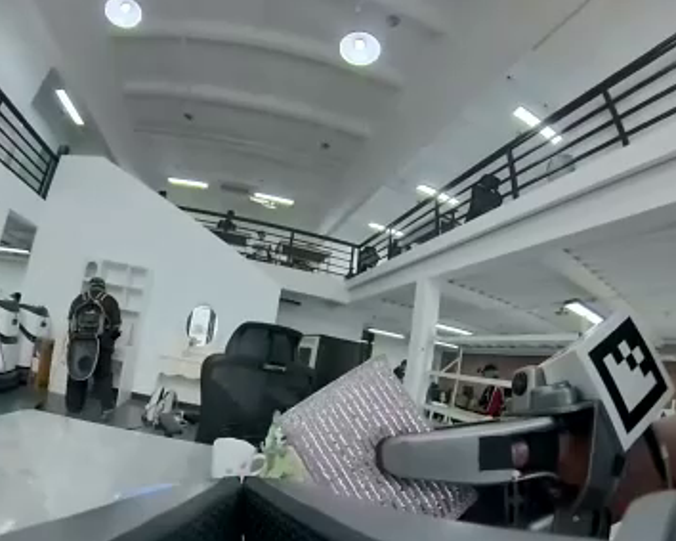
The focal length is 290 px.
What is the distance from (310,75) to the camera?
4.317 metres

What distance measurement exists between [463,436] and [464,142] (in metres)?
5.192

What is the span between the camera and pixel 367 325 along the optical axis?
5.788 metres

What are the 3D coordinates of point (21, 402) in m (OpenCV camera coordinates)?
(-3.015, 1.168, 1.485)

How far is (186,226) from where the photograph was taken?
378.8 centimetres

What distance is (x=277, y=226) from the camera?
5803 mm

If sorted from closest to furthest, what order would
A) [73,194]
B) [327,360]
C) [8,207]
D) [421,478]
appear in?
[421,478] < [327,360] < [8,207] < [73,194]

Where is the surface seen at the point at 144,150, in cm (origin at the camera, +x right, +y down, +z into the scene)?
(-368.6, -268.7, 496.3)

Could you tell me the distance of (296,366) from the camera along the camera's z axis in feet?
3.753

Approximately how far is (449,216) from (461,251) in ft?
3.808

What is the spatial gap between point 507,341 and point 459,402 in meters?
1.343

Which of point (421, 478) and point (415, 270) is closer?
point (421, 478)

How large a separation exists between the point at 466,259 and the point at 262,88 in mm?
3953

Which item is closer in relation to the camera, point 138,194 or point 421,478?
point 421,478

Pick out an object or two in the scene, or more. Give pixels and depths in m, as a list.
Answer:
- scrubber (369,434): 0.167 m

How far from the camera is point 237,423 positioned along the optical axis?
3.294 ft

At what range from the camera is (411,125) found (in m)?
4.746

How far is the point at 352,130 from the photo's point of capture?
5118 millimetres
